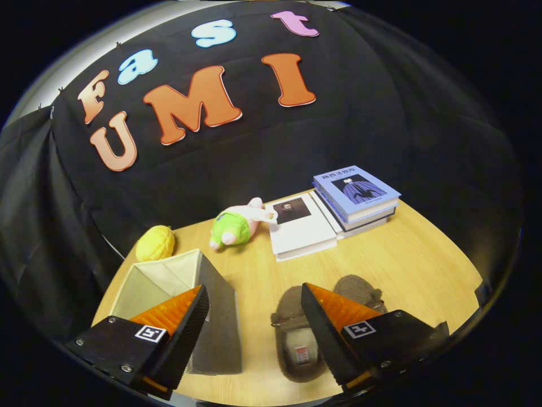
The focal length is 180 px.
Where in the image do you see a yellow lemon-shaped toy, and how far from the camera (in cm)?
(156, 242), 53.7 cm

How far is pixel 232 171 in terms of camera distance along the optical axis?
75.6 centimetres

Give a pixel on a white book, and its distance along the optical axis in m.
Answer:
(299, 225), 0.493 m

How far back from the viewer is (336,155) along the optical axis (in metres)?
0.765

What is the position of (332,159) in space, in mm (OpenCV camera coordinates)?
(277, -226, 772)

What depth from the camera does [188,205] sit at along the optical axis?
0.802 meters

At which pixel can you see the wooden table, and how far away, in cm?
(395, 265), 30.8 cm

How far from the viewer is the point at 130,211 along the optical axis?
30.55 inches

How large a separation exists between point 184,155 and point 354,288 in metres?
0.771

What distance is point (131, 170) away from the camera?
0.682 meters

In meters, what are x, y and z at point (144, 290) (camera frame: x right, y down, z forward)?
(-0.257, 0.206, 0.274)

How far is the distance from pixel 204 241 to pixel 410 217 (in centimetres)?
67.6

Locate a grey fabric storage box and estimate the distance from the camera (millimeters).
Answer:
(220,317), 237 millimeters

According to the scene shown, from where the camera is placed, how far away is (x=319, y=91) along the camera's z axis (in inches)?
24.54

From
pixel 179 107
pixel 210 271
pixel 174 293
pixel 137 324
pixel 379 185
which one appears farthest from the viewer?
pixel 179 107

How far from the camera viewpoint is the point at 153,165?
0.692 m

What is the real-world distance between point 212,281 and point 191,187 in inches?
23.57

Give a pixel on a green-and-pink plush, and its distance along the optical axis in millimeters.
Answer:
[236,224], 478 millimeters

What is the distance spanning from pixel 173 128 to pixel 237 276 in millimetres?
684

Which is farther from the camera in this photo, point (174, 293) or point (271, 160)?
point (271, 160)

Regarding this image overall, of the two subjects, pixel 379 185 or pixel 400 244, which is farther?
pixel 379 185

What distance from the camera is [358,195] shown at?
42.4cm
